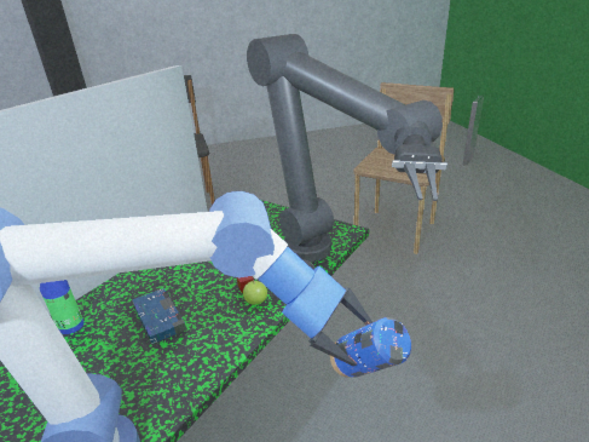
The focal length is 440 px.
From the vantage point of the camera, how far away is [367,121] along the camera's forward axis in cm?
107.9

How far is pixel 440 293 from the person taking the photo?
2.25 meters

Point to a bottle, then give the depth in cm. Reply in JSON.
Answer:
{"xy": [62, 305], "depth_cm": 101.5}

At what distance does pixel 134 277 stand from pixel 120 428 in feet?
1.70

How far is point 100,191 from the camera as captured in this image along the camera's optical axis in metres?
1.40

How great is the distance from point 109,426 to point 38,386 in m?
0.14

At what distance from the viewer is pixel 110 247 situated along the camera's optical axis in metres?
0.60

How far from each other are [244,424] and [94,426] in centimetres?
108.4

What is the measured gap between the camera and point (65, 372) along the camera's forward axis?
64.0 cm

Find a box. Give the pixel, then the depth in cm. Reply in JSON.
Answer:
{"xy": [159, 315], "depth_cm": 105.5}

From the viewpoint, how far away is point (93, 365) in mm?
961

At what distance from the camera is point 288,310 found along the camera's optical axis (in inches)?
27.50

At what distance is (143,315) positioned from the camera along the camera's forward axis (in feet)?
3.47

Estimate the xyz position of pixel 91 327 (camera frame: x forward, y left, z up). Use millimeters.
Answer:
(1067, 484, -255)

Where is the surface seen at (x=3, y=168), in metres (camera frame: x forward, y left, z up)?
(1.156, 0.731, 0.129)

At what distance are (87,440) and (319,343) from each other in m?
0.38

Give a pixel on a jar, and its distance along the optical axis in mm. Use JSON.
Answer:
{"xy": [374, 348], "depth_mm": 677}
